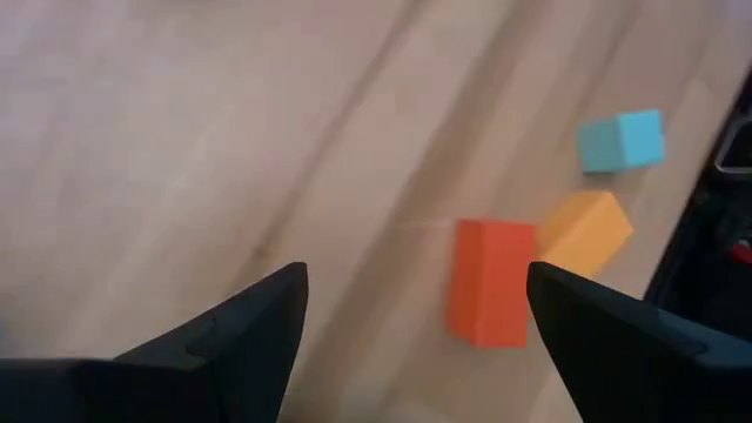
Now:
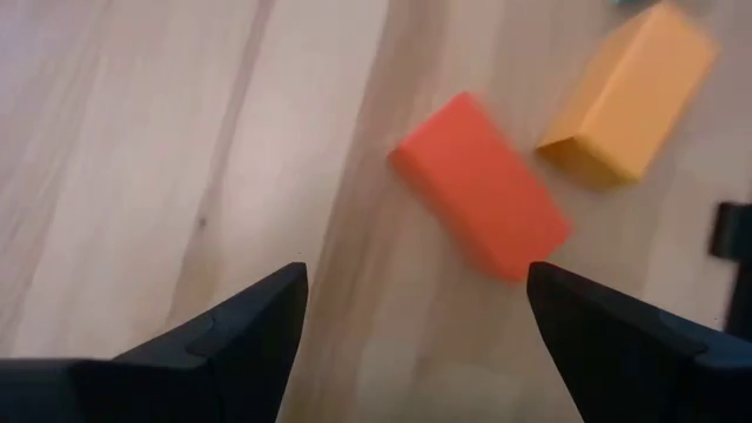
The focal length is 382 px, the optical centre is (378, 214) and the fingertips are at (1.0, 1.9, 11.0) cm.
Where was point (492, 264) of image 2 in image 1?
[473, 330]
